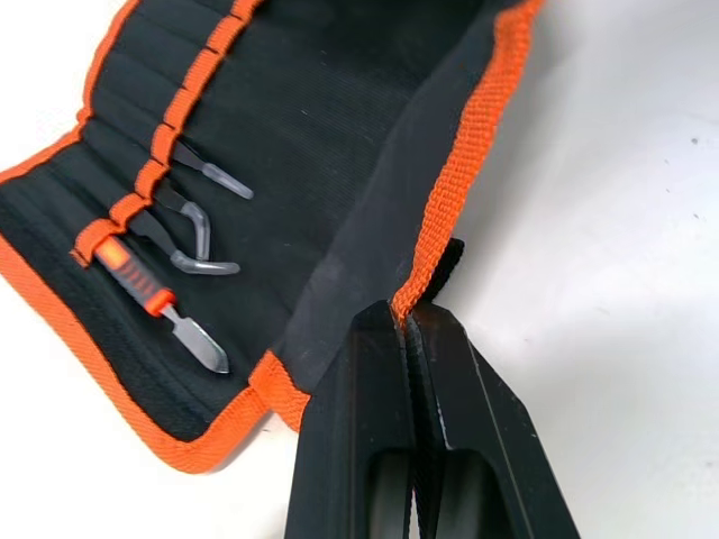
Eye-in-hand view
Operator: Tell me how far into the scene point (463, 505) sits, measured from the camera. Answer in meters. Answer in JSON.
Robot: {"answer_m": 0.059}
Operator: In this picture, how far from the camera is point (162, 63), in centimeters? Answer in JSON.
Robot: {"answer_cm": 17.4}
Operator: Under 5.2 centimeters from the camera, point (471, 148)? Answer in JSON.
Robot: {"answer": false}
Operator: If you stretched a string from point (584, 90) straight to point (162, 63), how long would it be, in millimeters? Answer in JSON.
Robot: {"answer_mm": 154}
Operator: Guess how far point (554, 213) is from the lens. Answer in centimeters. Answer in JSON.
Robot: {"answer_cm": 10.6}
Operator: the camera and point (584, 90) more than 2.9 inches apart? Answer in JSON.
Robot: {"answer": true}
